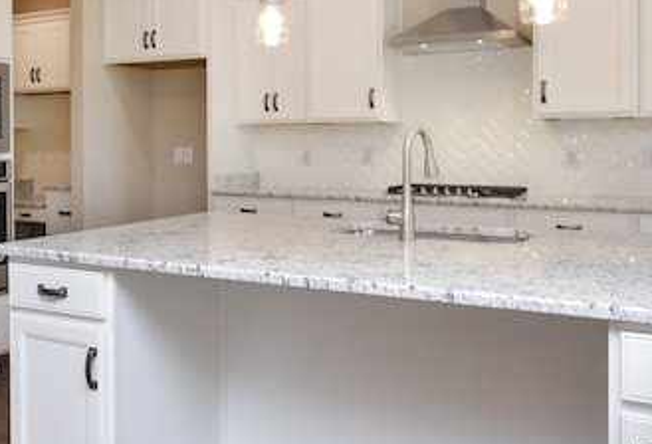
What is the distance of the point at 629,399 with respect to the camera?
157 centimetres

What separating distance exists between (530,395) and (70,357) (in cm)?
136

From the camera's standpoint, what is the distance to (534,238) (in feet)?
8.00

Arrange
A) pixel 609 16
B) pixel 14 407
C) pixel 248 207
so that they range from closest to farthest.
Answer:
pixel 14 407 < pixel 609 16 < pixel 248 207

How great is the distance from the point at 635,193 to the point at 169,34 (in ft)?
9.90

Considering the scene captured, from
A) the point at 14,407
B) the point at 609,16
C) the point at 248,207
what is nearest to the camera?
the point at 14,407

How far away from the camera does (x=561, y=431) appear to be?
2164mm

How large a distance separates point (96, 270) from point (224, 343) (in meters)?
0.66

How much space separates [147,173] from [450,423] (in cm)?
391

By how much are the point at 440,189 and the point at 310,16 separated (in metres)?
1.34

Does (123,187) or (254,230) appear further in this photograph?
(123,187)

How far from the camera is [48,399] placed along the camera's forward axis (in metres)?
2.31

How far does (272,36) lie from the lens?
2.60m

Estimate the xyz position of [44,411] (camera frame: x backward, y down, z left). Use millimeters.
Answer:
(-2324, 590, 879)

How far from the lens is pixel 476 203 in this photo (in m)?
3.96

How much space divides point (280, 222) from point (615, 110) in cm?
211

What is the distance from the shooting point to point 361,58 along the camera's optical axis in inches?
179

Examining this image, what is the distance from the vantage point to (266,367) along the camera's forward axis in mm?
2616

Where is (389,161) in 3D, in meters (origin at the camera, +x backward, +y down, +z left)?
(-4.92, -0.40, -0.41)

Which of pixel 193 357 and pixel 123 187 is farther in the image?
pixel 123 187

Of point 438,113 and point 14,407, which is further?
point 438,113

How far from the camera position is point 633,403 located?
1.57m

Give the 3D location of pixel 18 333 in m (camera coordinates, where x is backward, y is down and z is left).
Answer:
(-2.34, 0.35, 0.97)
